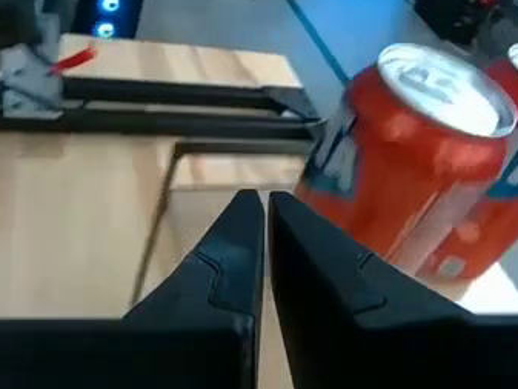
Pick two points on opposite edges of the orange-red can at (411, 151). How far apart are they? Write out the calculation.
Actual size ≈ 6.0 cm
Opposite edges: (342, 105), (479, 196)
Size in the image = sqrt((479 - 342)^2 + (196 - 105)^2) = 164 px
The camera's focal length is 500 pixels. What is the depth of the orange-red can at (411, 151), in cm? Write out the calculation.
Distance = focal length * actual size / size in the image = 500 * 6.0 / 164 = 18.3 cm
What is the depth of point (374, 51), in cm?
288.8
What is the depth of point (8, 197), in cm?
41.9
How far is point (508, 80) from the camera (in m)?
0.22
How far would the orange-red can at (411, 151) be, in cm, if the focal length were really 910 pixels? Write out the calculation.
Distance = focal length * actual size / size in the image = 910 * 6.0 / 164 = 33.3 cm
